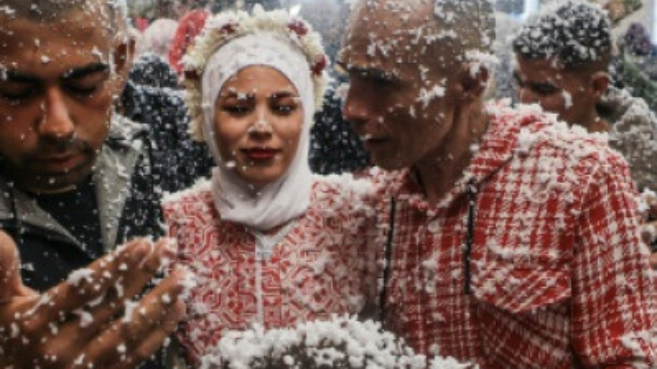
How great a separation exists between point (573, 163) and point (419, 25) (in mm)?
359

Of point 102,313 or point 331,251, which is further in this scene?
point 331,251

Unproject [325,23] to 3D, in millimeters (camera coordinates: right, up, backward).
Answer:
(-32, 1122, -6204)

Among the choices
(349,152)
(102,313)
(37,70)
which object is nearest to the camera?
(102,313)

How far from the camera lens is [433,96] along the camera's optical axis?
1.57 meters

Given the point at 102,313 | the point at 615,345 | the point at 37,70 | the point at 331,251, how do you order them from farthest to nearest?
the point at 331,251 → the point at 615,345 → the point at 37,70 → the point at 102,313

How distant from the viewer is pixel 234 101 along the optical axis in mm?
2042

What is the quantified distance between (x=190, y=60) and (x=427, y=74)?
83 cm

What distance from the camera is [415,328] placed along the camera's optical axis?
167 centimetres

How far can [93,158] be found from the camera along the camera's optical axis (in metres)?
1.36

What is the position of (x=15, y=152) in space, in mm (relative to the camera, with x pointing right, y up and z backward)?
(-463, 47, -1272)

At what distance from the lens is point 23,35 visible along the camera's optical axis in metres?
1.25

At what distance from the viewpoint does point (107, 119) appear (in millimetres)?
1347

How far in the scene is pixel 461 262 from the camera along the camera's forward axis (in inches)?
63.3

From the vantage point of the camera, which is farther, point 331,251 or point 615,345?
point 331,251

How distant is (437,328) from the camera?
1.64 metres

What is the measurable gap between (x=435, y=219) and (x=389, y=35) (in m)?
0.35

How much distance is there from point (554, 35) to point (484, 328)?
1702 mm

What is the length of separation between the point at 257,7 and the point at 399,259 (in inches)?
32.9

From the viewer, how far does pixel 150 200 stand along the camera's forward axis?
5.00ft

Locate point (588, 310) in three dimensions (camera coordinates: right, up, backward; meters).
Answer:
(0.43, -0.21, -1.51)

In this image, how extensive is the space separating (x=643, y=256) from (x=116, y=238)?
87 cm

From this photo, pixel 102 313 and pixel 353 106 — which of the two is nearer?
pixel 102 313
